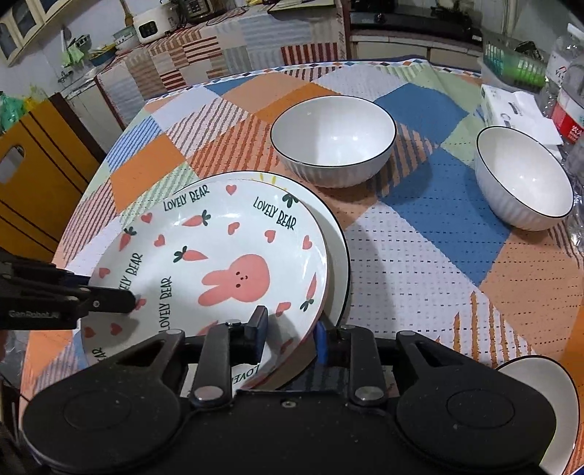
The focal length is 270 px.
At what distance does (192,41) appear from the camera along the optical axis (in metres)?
0.918

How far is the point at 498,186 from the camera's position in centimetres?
17.6

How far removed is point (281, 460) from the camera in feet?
0.130

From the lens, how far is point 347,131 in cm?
27.4

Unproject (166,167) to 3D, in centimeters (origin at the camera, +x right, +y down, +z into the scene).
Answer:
(-17.3, -12.6, 35.6)

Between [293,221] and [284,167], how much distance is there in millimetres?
139

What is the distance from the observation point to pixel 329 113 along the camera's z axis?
273mm

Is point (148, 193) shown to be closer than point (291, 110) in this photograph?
No

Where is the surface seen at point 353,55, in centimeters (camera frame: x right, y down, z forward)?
(28.7, -86.5, 94.1)

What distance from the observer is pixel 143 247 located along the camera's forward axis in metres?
0.226

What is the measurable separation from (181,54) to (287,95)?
3.396 feet

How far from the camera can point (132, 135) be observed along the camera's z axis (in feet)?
1.456

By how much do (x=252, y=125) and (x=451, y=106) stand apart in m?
0.302

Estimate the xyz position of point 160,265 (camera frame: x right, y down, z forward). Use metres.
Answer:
(-0.109, 0.009, 0.219)

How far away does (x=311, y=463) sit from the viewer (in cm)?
3.9

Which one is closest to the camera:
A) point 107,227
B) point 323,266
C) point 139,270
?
point 323,266

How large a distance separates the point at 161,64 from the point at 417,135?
1.332m

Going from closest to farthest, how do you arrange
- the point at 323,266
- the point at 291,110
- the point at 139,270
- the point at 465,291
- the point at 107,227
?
1. the point at 323,266
2. the point at 465,291
3. the point at 139,270
4. the point at 291,110
5. the point at 107,227

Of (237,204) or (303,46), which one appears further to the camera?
(303,46)

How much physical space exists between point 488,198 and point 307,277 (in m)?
0.191

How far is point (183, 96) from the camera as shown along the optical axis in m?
0.476

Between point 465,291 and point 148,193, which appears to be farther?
point 148,193

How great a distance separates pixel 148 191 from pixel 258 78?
30.0 cm
